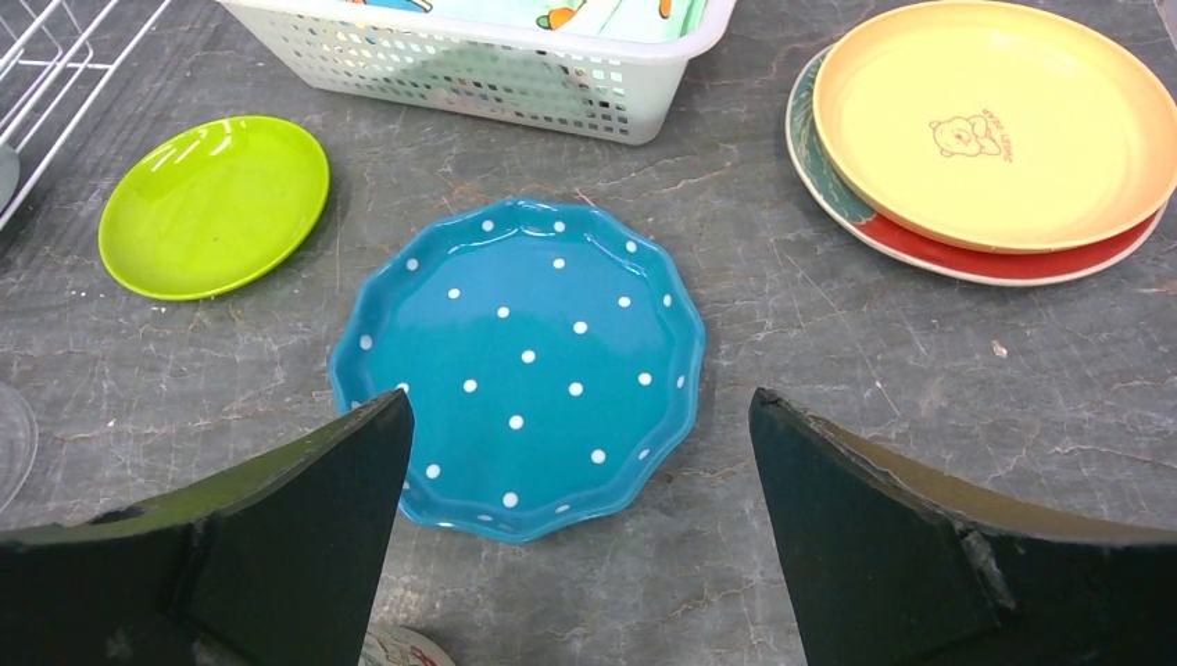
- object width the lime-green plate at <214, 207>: 151mm.
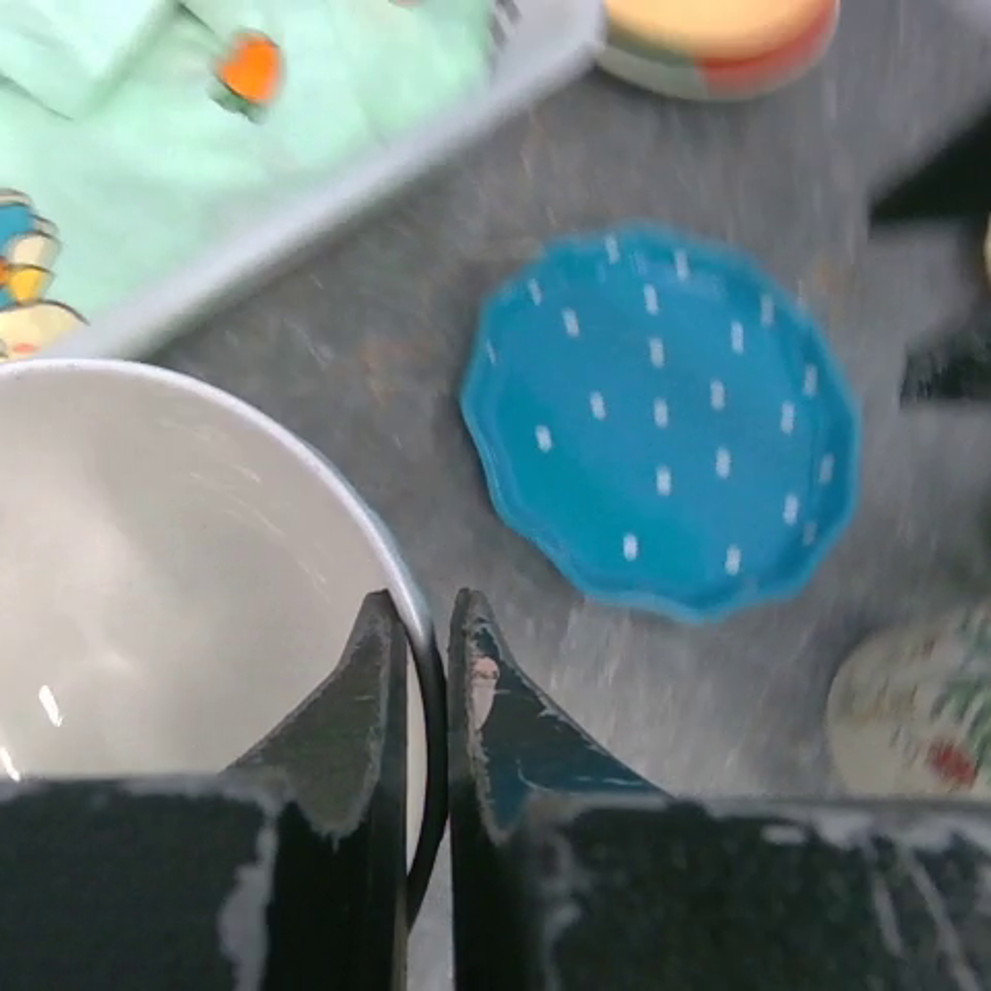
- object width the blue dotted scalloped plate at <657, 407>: 193mm.
